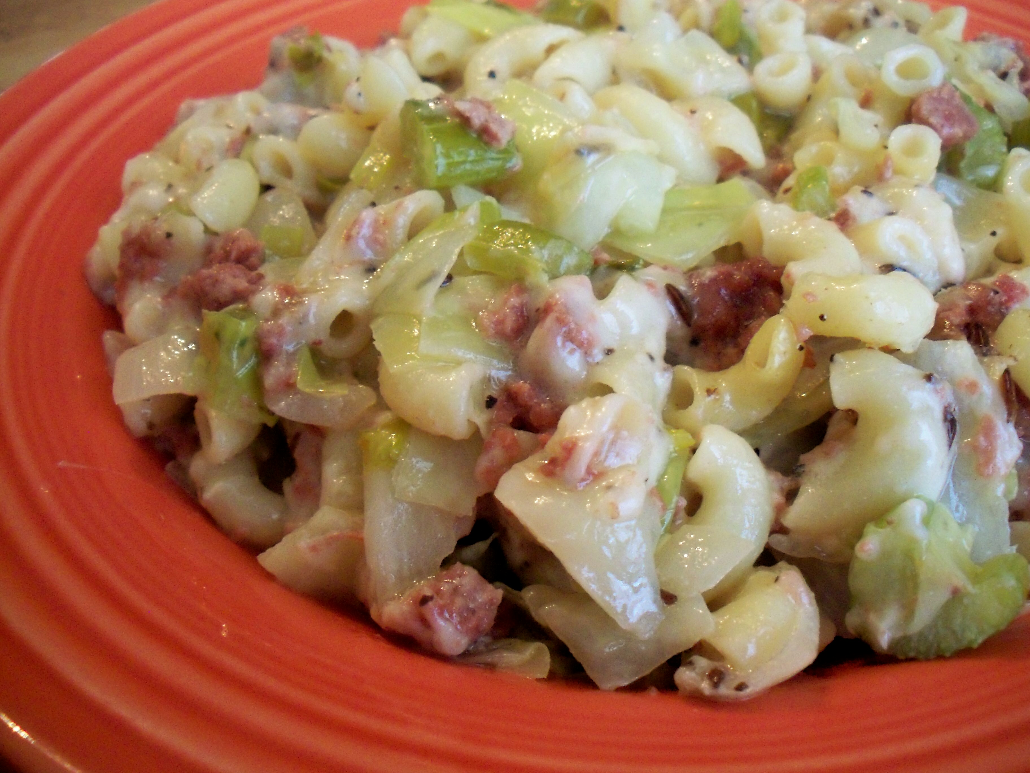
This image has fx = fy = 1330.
grip width for the light green vegetable piece @ <690, 224> = 0.012 meters
the light green vegetable piece @ <690, 224> distance from lens = 0.222 meters
